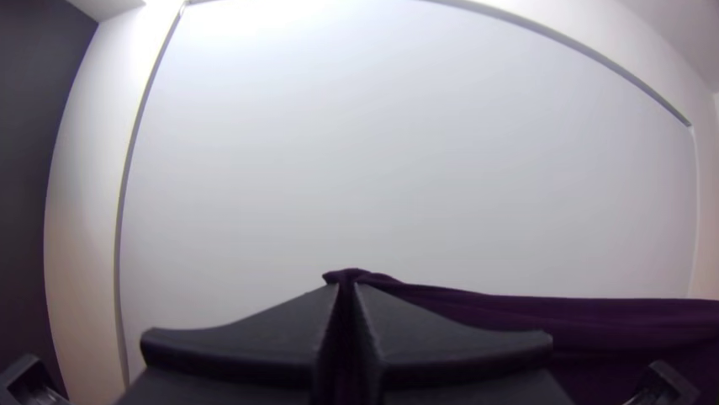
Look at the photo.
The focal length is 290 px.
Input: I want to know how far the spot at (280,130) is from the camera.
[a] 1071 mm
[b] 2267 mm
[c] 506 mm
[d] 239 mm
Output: [c]
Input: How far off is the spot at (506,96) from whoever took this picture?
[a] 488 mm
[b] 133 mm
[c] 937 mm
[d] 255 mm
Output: [a]
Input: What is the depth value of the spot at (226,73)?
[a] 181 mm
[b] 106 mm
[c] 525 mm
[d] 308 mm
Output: [c]
